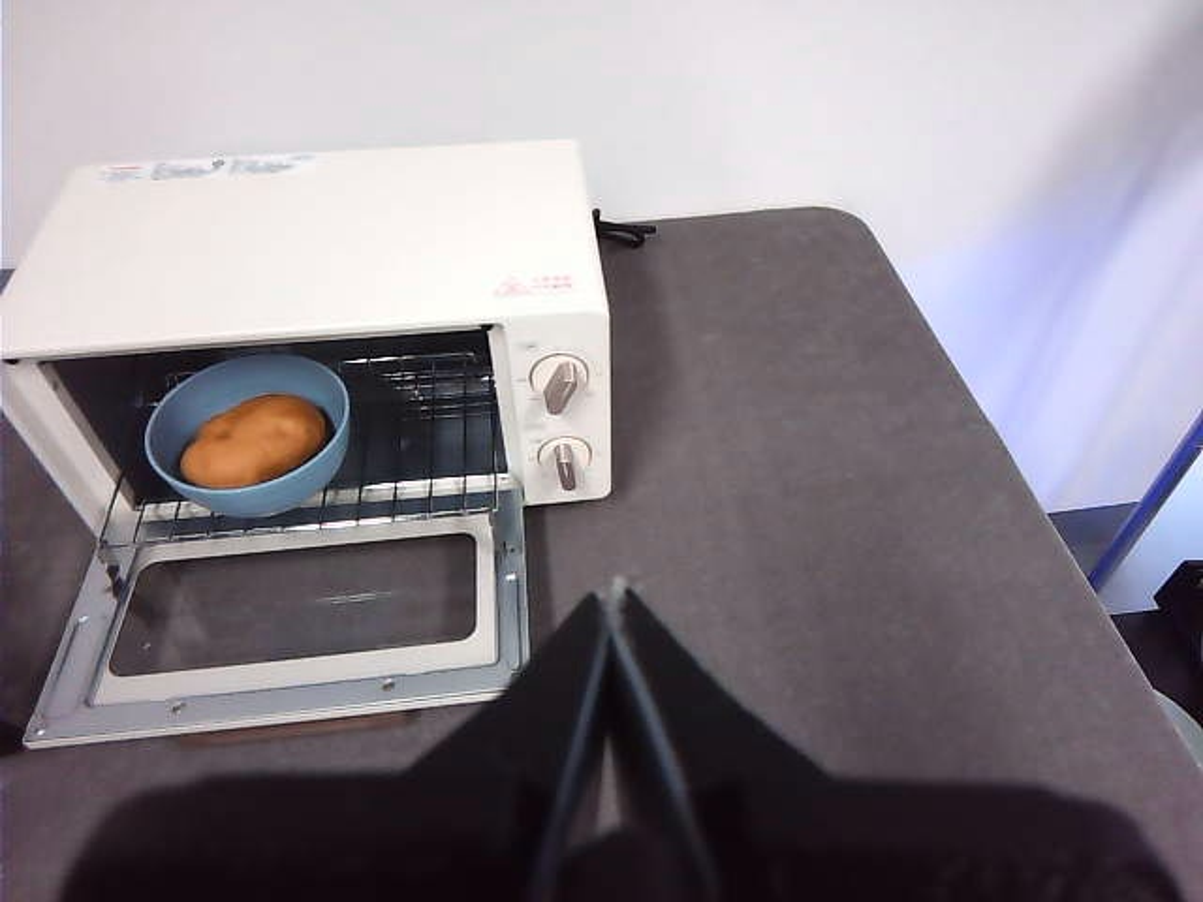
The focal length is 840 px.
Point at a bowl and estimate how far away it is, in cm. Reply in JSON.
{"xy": [307, 474], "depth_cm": 51.4}
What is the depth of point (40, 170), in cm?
78.5
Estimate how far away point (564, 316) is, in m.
0.497
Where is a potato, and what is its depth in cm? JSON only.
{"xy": [254, 435], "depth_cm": 51.3}
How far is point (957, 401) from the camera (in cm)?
74.4
